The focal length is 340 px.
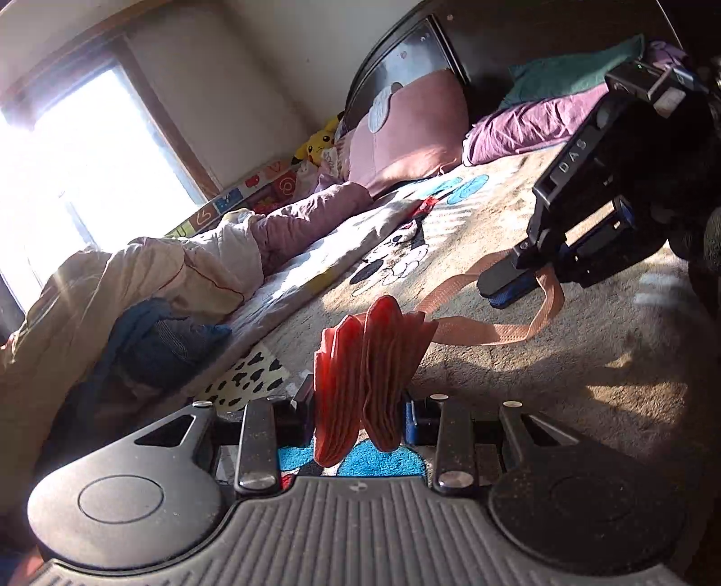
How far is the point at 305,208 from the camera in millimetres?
1048

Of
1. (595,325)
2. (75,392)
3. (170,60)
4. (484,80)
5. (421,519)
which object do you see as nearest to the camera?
(421,519)

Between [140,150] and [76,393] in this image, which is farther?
[140,150]

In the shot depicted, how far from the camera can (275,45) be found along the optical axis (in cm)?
156.8

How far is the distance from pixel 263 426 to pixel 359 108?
164.5 cm

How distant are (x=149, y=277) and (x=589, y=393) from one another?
2.456 feet

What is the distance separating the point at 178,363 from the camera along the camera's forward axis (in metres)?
0.579

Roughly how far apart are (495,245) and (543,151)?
1.214 ft

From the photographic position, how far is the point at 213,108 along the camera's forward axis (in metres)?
1.651

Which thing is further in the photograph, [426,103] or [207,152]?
[207,152]

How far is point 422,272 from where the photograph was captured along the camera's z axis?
0.427 m

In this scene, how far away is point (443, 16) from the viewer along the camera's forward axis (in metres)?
0.820

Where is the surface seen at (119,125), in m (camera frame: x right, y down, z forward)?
(-1.406, -1.037, 1.424)

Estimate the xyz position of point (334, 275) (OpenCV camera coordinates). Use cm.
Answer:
(-4.1, -4.5, 60.6)

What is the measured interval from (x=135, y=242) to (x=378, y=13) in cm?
129.5

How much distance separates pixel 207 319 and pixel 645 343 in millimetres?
903

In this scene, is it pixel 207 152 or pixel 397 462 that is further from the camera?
pixel 207 152

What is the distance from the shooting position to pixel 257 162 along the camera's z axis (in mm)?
1825

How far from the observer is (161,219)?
5.344 ft

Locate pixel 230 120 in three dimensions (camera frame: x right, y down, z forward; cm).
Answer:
(-75.5, -107.8, 171.3)

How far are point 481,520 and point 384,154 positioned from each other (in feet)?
3.569

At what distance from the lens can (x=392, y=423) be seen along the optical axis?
12.8cm

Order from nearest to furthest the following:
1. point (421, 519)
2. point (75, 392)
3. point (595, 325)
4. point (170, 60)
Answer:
point (421, 519)
point (595, 325)
point (75, 392)
point (170, 60)
